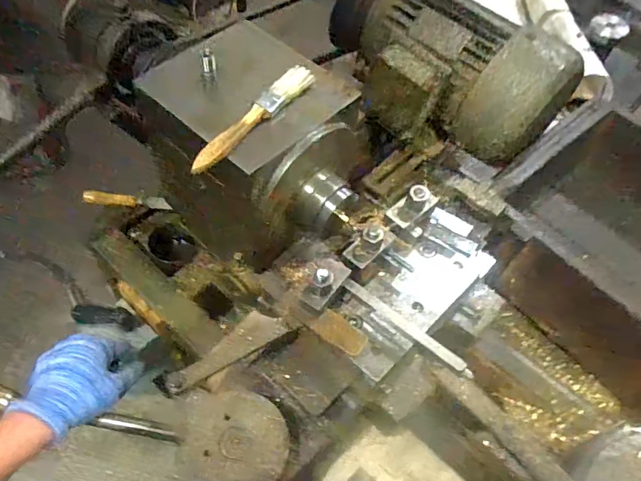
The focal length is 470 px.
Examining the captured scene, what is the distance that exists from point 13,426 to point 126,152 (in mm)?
476

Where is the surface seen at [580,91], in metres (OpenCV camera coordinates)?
(0.474, -0.268, 0.956)

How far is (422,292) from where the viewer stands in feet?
1.585

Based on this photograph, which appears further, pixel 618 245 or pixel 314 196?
pixel 618 245

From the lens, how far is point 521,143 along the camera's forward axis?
674 millimetres

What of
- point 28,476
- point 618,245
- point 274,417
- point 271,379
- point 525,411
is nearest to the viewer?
point 274,417

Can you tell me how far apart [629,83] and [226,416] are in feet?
3.424

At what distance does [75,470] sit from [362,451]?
0.996 metres

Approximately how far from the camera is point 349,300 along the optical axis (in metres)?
0.462

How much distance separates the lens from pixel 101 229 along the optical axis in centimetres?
72.9

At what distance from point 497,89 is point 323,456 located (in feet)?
1.669

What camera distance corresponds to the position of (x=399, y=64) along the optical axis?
2.207 feet

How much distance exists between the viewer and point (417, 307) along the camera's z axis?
1.550 ft

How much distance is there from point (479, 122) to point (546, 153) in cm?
10.1

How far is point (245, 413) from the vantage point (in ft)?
1.383

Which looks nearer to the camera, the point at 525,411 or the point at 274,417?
the point at 274,417

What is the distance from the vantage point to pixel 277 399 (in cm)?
46.0

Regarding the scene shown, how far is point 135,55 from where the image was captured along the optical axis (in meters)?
0.604

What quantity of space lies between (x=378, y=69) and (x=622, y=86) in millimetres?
621

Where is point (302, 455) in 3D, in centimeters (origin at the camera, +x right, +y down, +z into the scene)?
(-1.7, 20.4, 42.8)

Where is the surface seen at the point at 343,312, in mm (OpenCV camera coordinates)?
(21, 71, 458)

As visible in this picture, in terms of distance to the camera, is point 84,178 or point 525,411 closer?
point 525,411

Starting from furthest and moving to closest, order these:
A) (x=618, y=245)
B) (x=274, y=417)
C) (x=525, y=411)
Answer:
(x=618, y=245) → (x=525, y=411) → (x=274, y=417)
